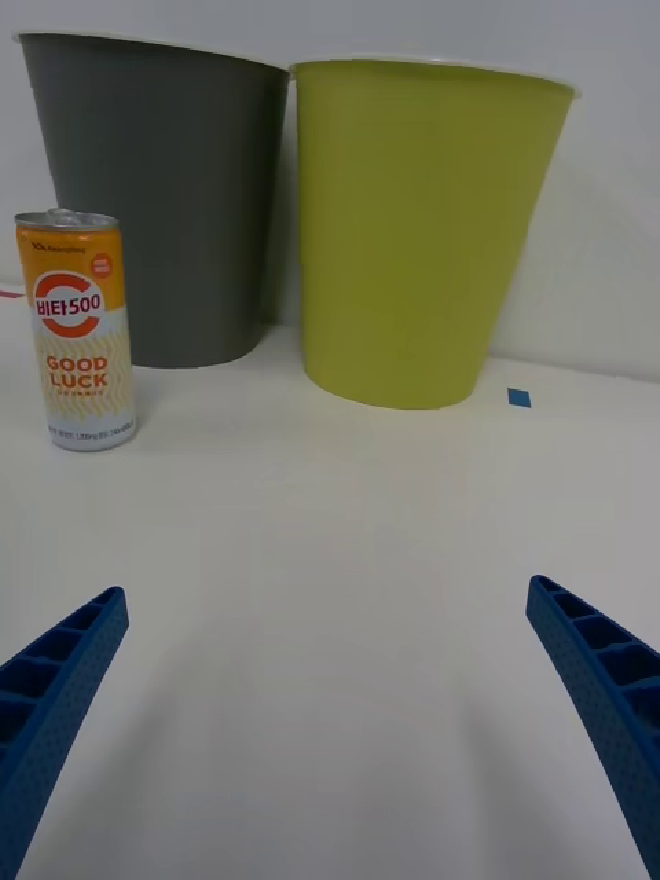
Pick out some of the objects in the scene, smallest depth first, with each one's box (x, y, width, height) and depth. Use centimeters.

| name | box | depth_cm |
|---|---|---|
| orange beverage can | [15, 209, 121, 242] | 28.0 |
| yellow-green trash bin | [293, 59, 283, 349] | 34.2 |
| dark gray trash bin | [19, 33, 270, 334] | 37.1 |

